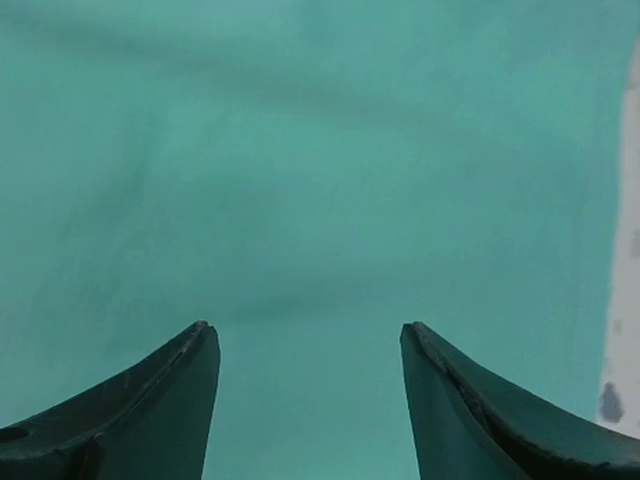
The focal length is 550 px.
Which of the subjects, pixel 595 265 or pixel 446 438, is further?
pixel 595 265

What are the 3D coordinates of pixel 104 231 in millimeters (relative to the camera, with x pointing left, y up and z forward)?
(81, 3, 206)

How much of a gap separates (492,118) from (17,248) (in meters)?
0.20

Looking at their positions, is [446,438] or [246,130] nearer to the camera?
[446,438]

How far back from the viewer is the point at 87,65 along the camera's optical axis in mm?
201

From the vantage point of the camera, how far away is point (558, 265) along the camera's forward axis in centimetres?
25.3

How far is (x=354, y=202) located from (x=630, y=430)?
0.18 meters

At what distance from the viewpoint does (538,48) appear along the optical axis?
9.58 inches

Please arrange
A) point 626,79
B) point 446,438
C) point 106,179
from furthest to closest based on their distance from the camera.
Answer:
point 626,79
point 106,179
point 446,438

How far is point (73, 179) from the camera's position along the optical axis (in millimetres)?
203

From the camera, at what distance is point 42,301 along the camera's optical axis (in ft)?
0.66

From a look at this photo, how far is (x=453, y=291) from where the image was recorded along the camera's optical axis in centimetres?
24.2

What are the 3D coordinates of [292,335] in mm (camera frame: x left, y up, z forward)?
(11, -39, 226)

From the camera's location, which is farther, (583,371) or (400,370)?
(583,371)

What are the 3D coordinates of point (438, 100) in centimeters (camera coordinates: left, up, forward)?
(-4.9, 5.8, 23.4)

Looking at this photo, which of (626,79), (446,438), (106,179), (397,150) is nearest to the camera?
(446,438)

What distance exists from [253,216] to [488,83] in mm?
116

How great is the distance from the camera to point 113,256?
20.7cm

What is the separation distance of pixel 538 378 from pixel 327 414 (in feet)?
0.34

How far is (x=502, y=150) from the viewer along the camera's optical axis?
24.3 centimetres

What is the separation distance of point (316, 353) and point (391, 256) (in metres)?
0.05

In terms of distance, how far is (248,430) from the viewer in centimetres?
22.4

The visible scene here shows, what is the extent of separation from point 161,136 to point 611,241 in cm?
20.8
